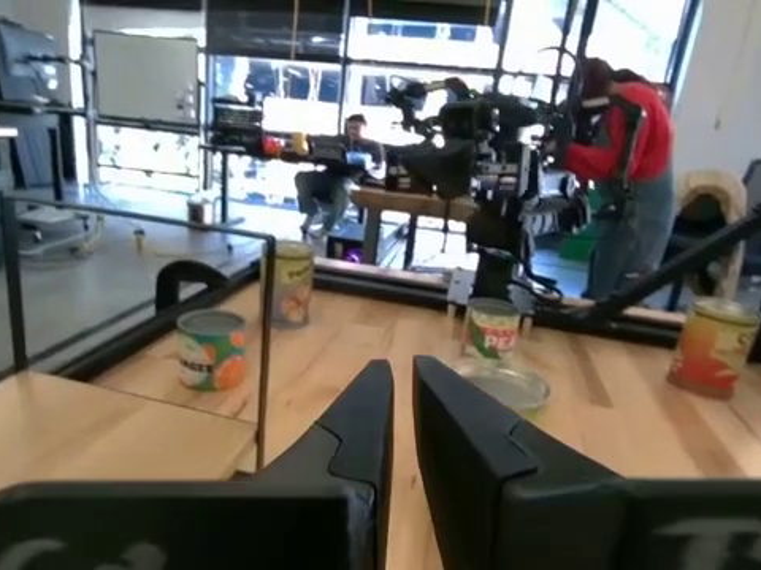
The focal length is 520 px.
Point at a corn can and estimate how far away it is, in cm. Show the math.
Location: (722, 323)
Opposite edges: (697, 391), (730, 302)
Size in pixels = √((730 - 697)² + (391 - 302)²) = 95 px
Real size ≈ 10.3 cm
Distance from the camera = focal length × real size / size in pixels = 520 × 10.3 / 95 = 56.4 cm
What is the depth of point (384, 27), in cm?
391.6
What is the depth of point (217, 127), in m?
4.139
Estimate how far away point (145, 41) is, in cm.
407.3
